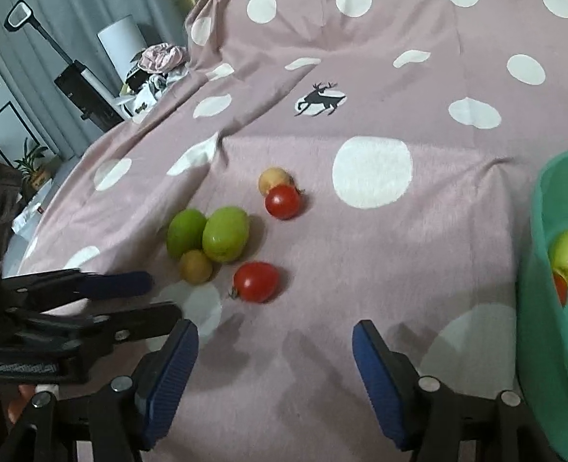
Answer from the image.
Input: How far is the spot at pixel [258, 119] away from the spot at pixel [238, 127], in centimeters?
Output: 4 cm
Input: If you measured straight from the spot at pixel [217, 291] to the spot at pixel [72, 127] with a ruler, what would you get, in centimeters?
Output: 209 cm
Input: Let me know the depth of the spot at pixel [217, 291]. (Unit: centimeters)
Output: 22 cm
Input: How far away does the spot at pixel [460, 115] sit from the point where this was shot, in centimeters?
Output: 28 cm
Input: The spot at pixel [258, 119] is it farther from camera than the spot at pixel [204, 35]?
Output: no
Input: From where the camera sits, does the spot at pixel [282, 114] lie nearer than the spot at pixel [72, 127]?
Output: yes
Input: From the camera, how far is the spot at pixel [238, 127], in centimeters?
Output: 34 cm
